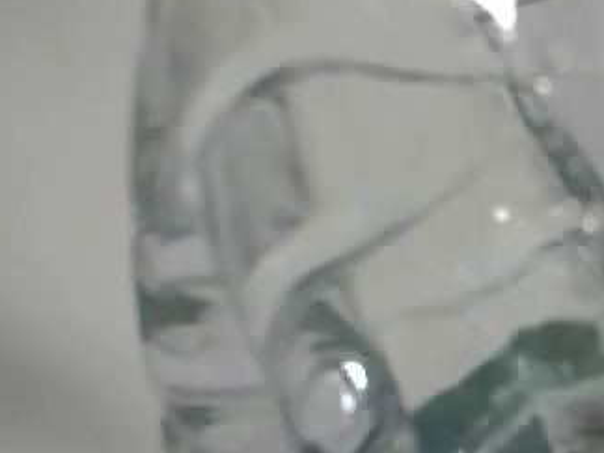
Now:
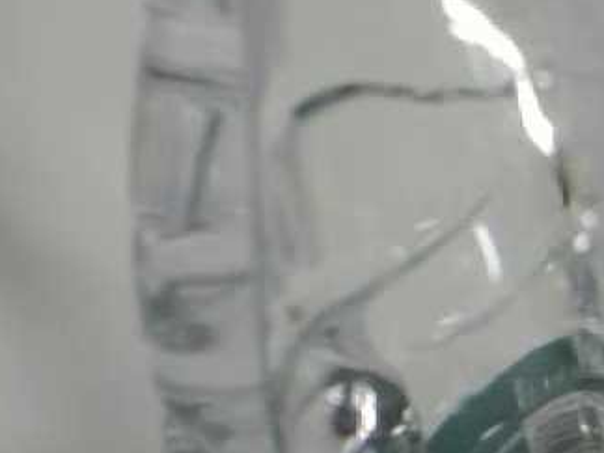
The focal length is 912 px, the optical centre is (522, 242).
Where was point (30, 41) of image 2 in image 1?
[76, 205]
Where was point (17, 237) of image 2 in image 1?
[112, 380]
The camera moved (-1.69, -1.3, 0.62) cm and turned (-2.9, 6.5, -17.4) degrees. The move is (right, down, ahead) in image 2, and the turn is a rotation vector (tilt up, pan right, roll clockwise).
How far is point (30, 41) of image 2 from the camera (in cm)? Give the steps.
Match in image 1: (76, 205)
Lens distortion: small
Without the rotation = (76, 205) rotated by (2.9, -6.5, 17.4) degrees = (-21, -2)
Shift in x = -21 - 30 = -51 px
Pixels from centre = -21 - 522 = -543 px
Depth = (focal length * move right - pixels from centre * move ahead) / shift = (912 * (-1.69) - (-543) * 0.62) / (-51) = (-1541.28 - (-336.66)) / (-51) = -1204.62 / (-51) = 23.6 cm
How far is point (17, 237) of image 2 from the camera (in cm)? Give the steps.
Match in image 1: (112, 380)
Lens distortion: small
Without the rotation = (112, 380) rotated by (2.9, -6.5, 17.4) degrees = (-34, 188)
Shift in x = -34 - 17 = -51 px
Pixels from centre = -34 - 522 = -556 px
Depth = (focal length * move right - pixels from centre * move ahead) / shift = (912 * (-1.69) - (-556) * 0.62) / (-51) = (-1541.28 - (-344.72)) / (-51) = -1196.56 / (-51) = 23.5 cm
